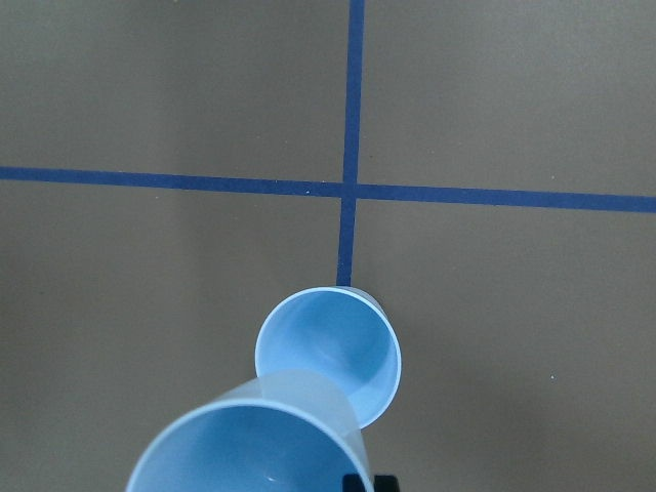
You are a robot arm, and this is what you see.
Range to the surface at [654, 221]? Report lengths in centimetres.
28.9 cm.
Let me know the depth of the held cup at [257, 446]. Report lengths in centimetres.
20.8 cm.
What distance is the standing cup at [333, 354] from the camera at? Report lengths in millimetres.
317 mm.
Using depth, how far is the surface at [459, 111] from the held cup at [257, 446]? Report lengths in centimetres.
23.2 cm.
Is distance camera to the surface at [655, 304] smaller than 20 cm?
No.
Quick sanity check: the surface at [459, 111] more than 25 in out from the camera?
No.
